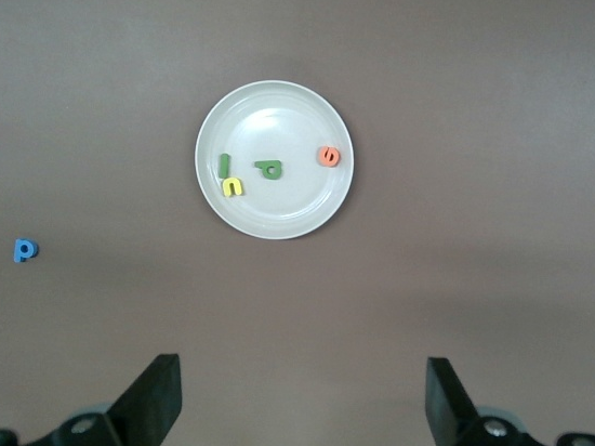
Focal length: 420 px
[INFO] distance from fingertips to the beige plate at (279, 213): 401 mm
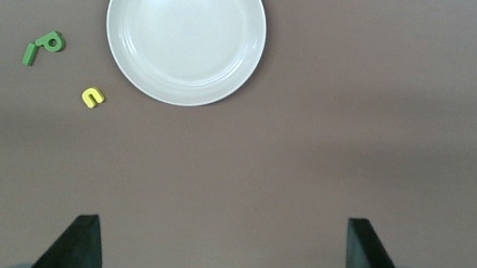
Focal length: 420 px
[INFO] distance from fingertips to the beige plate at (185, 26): 405 mm
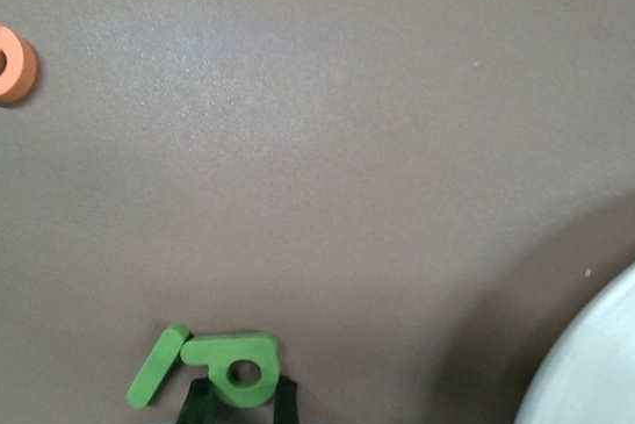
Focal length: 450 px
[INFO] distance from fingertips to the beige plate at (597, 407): 115 mm
